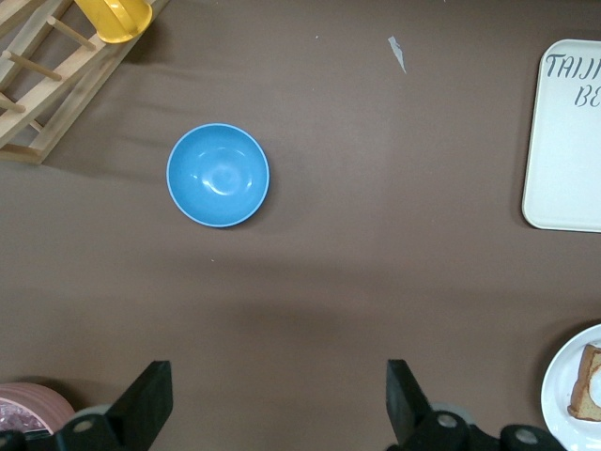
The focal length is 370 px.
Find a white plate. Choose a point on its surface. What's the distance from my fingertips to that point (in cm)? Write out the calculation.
Where the fingertips would meet: pixel (280, 367), depth ≈ 16.4 cm
White plate: pixel (562, 188), depth ≈ 52.7 cm
Forward = object depth − fingertip depth = 52.7 − 16.4 = 36.3 cm
Right of the fingertips ≈ 38.8 cm
Down from the fingertips ≈ -12.3 cm
Total distance = √(forward² + right² + down²) = √(36.3² + 38.8² + (-12.3)²) = 54.5 cm
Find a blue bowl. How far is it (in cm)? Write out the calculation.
Pixel: (218, 168)
Opposite edges: (166, 175), (269, 175)
Size in the image = 269 − 166 = 103 px
True size ≈ 13.3 cm
Depth = focal length × true size ÷ size in the image = 370 × 13.3 ÷ 103 = 47.8 cm
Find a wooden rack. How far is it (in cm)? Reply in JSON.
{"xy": [82, 74], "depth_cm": 45.7}
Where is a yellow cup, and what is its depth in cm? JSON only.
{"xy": [117, 21], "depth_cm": 41.1}
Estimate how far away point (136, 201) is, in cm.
52.7
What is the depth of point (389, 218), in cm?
53.2
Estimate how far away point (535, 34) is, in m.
0.507
